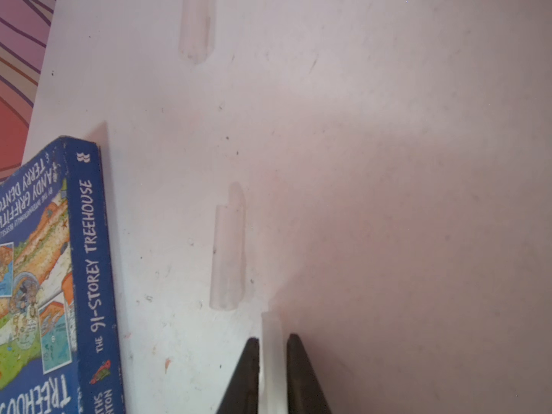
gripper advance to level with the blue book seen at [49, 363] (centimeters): 4
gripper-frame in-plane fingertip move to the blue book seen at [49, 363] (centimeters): left: 14, down: 7
